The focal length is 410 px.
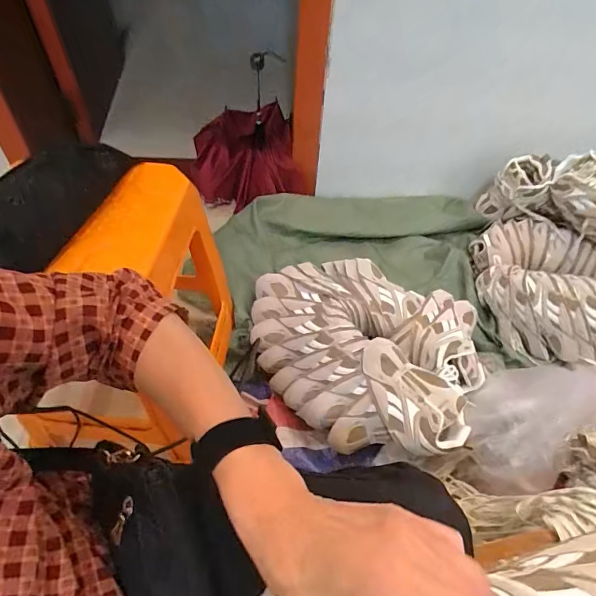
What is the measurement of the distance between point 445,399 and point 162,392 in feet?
1.895

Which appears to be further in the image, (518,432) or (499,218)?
(499,218)

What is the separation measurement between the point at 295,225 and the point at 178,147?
666 millimetres

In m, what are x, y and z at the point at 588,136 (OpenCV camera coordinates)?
(0.900, -0.500, 1.272)

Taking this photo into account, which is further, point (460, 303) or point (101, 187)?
point (460, 303)

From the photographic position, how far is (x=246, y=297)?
1.054 metres

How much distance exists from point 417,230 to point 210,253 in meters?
0.706

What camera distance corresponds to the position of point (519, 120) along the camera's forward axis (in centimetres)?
124.2

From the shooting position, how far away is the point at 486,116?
124.1 cm

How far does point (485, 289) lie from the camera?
1044 millimetres

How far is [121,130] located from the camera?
1.488m

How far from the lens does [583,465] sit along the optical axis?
2.509 feet

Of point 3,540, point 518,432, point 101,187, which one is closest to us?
point 3,540

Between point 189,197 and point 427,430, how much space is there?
0.577 metres

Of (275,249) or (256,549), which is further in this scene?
(275,249)

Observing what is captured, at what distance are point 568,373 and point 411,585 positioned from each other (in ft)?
2.943

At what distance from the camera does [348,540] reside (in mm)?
203

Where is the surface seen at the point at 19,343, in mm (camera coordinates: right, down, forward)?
(-173, 29, 256)

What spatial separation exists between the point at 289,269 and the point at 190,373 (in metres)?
0.714

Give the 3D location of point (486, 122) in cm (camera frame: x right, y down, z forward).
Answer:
(57.8, -53.7, 125.7)

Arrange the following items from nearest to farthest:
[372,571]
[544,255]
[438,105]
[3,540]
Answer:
[372,571] → [3,540] → [544,255] → [438,105]

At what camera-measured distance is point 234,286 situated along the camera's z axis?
105.9 centimetres

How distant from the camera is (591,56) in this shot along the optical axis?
1107 millimetres
